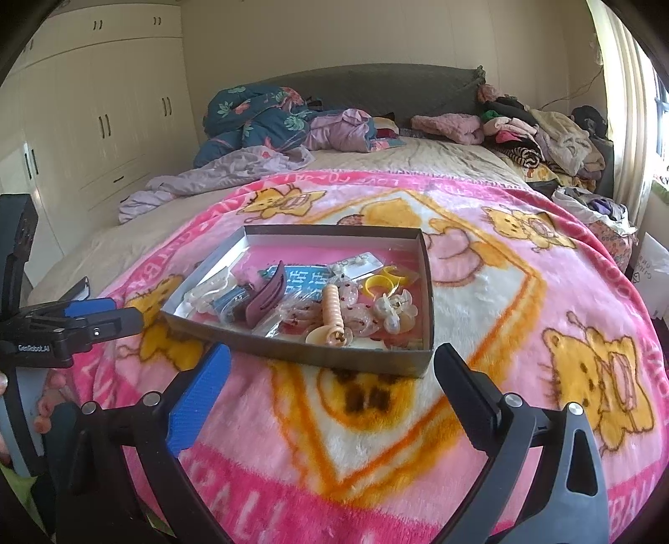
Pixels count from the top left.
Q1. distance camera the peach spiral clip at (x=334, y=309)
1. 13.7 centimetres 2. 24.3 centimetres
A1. 2

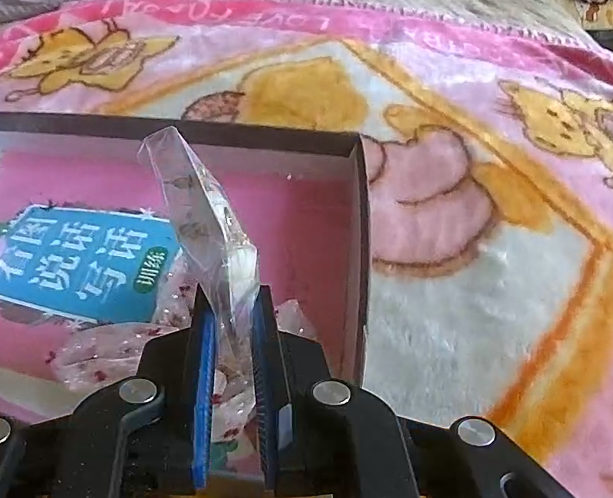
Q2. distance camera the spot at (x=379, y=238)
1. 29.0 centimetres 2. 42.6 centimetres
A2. 1

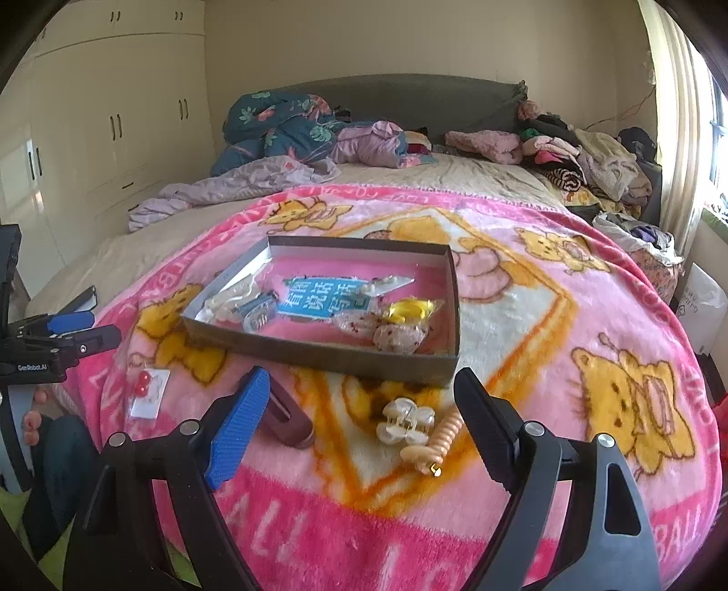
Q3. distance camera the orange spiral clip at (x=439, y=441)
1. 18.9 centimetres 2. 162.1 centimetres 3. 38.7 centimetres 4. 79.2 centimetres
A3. 1

